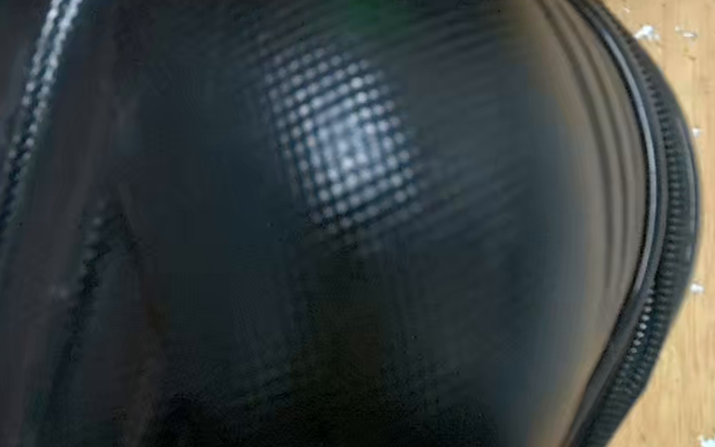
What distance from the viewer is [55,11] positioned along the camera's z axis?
73mm

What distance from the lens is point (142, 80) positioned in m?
0.07

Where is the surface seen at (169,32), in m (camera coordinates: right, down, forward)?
(-0.023, -0.022, 0.073)

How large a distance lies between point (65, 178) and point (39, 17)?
21mm

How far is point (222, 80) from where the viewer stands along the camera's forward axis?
73mm

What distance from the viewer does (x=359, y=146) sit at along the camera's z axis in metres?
0.07

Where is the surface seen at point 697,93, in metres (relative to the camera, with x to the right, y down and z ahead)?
(0.111, -0.043, 0.240)

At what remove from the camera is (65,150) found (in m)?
0.07

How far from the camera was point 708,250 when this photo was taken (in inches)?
9.60

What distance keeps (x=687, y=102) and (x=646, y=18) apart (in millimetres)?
30

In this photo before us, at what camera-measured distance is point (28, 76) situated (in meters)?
0.07

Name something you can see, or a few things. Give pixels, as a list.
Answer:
- black zipper track (664, 188)

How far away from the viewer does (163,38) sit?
73mm
